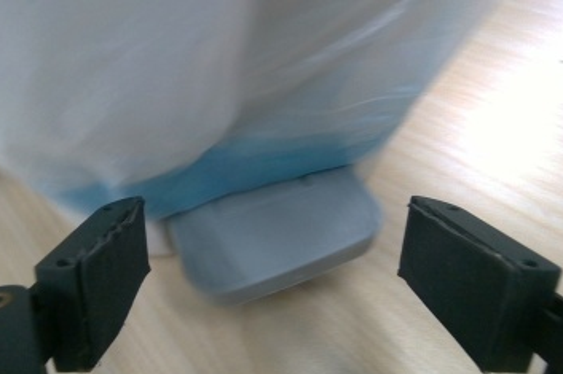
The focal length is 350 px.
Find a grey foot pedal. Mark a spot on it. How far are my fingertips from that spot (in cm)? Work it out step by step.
Where the fingertips would meet: pixel (269, 211), depth ~ 11.2 cm
Grey foot pedal: pixel (275, 234), depth ~ 11.1 cm
Forward = object depth - fingertip depth = 11.1 - 11.2 = -0.1 cm
Right of the fingertips ~ 0.2 cm
Down from the fingertips ~ 0.8 cm
Straight-line distance = sqrt(forward**2 + right**2 + down**2) = sqrt((-0.1)**2 + 0.2**2 + 0.8**2) = 0.8 cm
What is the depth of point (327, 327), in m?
0.12
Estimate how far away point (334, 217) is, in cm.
11.7
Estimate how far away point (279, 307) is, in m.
0.13
